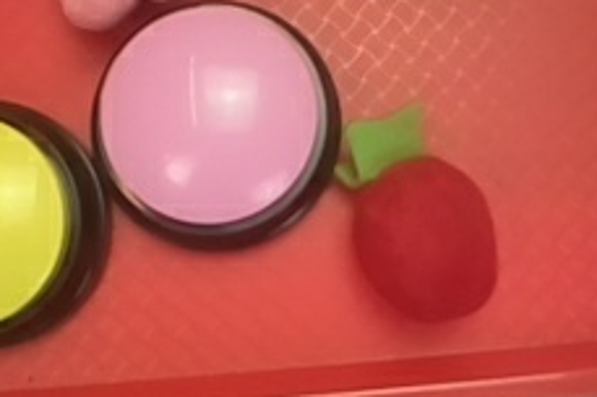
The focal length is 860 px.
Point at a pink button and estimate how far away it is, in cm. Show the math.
Position in the image: (215, 121)
Edges: (97, 116), (327, 116)
Apparent size = 327 - 97 = 230 px
Real size: about 7.4 cm
Distance from the camera = focal length * real size / apparent size = 860 * 7.4 / 230 = 27.7 cm
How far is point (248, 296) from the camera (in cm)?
29.9
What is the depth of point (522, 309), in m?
0.303
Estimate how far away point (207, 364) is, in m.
0.297
